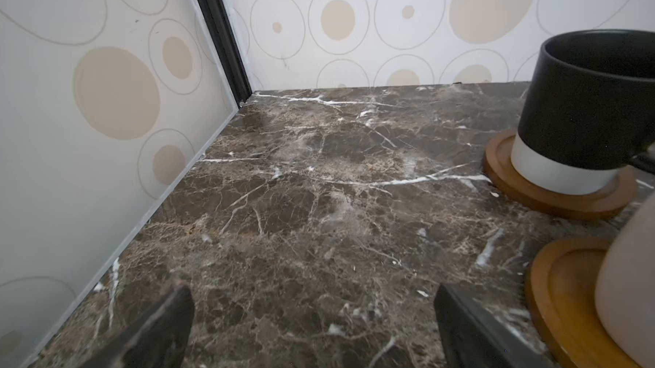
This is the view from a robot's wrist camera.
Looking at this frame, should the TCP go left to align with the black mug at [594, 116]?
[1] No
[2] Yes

1

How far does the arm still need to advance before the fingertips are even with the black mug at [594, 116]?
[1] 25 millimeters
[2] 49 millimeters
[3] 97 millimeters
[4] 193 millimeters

3

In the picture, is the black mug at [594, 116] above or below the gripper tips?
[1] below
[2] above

2

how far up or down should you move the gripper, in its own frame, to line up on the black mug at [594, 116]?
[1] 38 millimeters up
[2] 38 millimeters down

1

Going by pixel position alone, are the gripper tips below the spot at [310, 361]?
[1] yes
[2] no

2

